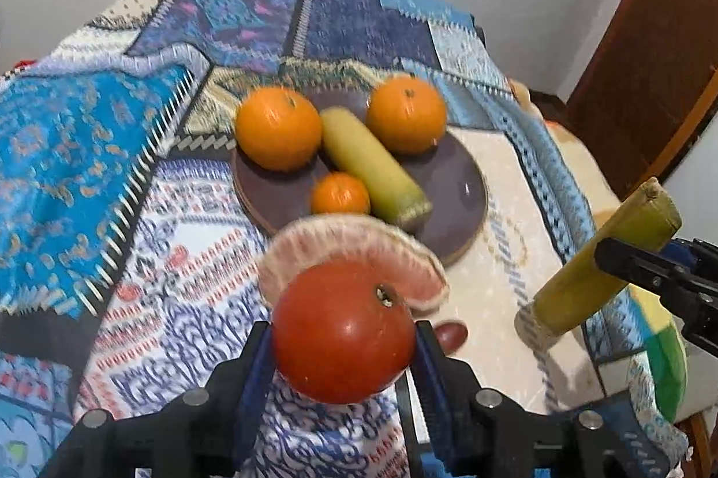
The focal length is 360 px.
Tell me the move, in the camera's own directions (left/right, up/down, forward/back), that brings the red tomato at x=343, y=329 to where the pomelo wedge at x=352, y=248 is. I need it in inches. right 0.2 inches, up 0.8 inches and forward 3.4 inches
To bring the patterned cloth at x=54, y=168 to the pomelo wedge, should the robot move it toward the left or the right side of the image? right
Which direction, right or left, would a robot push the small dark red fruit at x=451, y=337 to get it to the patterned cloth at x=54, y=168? left
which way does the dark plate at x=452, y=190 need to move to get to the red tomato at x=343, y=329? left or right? left
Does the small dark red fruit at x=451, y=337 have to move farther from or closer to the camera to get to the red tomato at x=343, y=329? closer
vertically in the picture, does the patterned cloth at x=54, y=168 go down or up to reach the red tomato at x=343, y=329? down
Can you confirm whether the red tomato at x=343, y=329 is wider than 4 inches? no
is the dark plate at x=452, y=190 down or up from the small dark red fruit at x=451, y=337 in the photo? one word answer up
